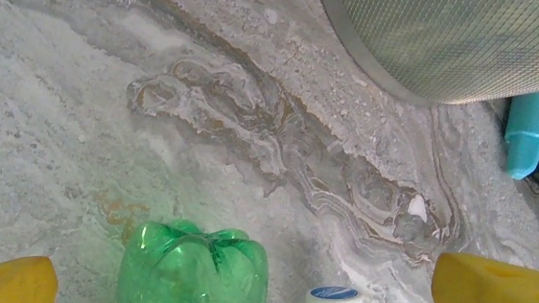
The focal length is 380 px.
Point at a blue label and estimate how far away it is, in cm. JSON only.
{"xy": [335, 292], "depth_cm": 19.9}
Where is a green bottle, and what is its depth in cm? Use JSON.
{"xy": [192, 287], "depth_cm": 14.2}
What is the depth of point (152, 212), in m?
0.193
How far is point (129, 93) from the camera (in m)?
0.197
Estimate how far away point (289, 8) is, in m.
0.254
